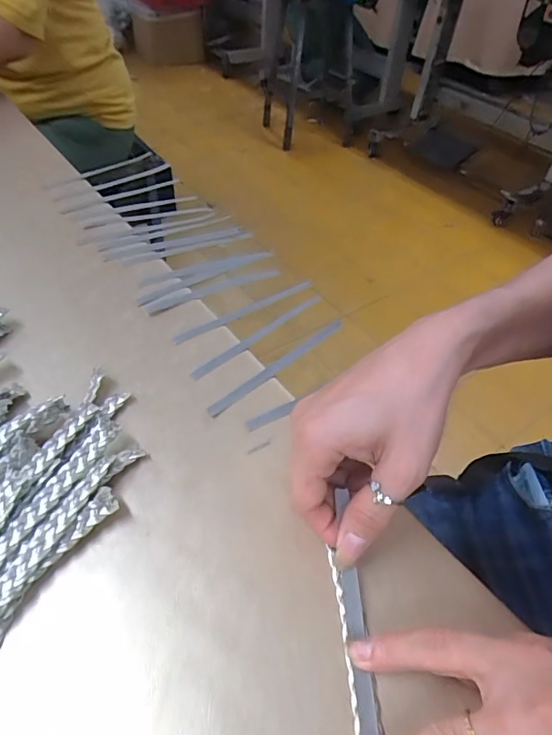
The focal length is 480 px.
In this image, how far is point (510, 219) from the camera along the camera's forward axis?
190.9cm

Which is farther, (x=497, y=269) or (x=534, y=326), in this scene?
(x=497, y=269)

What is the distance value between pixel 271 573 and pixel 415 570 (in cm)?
7.9

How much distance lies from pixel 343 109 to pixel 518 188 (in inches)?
43.77

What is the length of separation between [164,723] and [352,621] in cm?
9.7

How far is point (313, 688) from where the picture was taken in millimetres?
224

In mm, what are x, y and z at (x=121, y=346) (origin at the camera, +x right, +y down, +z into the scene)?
(-116, -15, 358)

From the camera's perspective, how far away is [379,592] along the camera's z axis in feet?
0.840

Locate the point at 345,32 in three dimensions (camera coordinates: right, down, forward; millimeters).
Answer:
(323, -1558, 2231)

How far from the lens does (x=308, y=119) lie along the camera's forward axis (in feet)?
8.704

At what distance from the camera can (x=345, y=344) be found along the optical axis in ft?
5.074

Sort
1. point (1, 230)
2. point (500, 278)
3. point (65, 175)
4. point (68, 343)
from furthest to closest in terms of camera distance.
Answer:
point (500, 278), point (65, 175), point (1, 230), point (68, 343)

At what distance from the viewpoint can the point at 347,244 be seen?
5.901 feet

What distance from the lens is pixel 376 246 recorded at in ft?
6.035

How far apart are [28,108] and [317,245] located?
1069 millimetres

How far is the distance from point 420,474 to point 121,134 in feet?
3.281

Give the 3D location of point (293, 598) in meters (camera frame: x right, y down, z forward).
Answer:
(0.009, 0.120, 0.249)

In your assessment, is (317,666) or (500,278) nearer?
(317,666)

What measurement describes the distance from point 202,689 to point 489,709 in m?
0.123

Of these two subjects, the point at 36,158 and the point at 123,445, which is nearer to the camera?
the point at 123,445

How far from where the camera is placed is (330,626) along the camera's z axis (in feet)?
0.795

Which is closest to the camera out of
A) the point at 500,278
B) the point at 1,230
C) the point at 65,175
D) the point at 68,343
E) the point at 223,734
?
the point at 223,734

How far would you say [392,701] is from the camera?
22.3 cm
